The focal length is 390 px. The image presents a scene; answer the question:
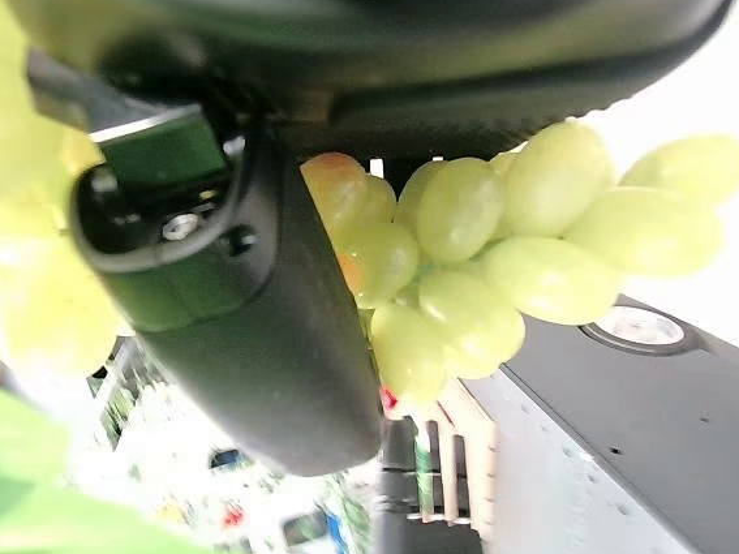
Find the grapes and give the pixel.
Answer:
(498, 250)

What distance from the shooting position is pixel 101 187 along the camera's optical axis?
0.180ft

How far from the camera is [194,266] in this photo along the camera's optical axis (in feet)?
0.16

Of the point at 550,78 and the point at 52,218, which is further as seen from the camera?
the point at 52,218

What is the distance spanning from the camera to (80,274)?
7.8cm

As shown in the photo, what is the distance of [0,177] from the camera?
6.3 cm

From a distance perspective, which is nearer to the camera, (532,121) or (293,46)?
(293,46)

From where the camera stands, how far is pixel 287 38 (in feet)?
0.14

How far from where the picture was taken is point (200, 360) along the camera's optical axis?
0.06m

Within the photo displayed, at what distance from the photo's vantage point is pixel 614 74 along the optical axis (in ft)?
0.17

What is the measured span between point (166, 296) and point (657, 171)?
107 mm

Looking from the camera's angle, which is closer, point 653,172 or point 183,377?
point 183,377

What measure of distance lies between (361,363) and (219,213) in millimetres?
43

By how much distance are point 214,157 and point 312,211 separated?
0.02 meters

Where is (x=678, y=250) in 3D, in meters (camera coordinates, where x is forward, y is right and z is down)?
(0.087, 0.064, -0.006)

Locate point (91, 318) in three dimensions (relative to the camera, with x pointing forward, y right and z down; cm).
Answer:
(8.2, -5.8, 0.8)

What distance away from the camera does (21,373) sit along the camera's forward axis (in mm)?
80

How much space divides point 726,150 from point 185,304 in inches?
4.57
